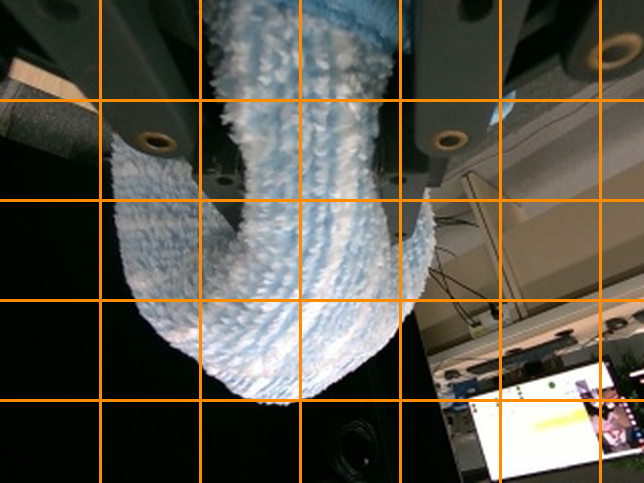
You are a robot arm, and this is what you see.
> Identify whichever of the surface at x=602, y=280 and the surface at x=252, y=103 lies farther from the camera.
surface at x=602, y=280
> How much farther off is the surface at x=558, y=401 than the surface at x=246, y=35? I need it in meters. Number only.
1.601
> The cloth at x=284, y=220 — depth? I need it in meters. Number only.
0.078
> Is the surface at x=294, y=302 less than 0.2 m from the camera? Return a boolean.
True
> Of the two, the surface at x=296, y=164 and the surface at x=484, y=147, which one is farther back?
surface at x=484, y=147
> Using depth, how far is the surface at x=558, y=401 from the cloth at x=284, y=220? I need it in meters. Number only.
1.966
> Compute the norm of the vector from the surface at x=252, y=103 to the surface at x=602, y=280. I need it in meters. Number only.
1.583
